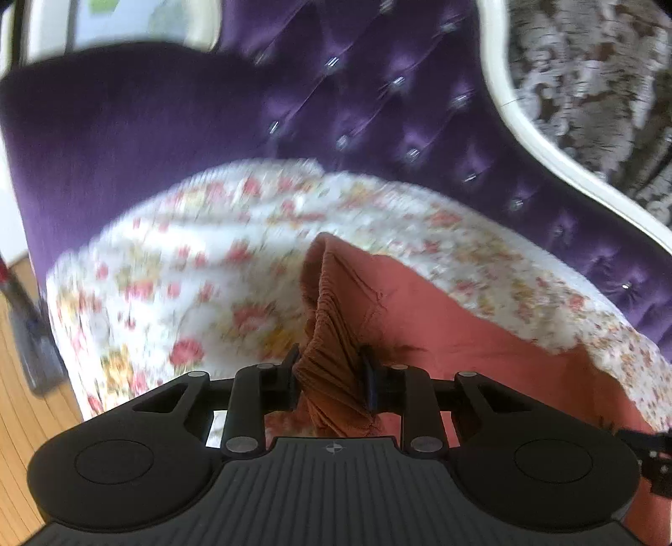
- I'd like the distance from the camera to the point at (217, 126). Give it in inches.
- 12.9 inches
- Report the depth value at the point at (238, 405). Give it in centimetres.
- 7.6 centimetres
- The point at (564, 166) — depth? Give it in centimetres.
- 40.8 centimetres
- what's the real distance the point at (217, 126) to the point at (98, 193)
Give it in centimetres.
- 16.8 centimetres
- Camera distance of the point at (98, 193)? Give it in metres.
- 0.226 metres
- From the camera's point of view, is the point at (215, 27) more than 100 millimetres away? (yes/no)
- yes
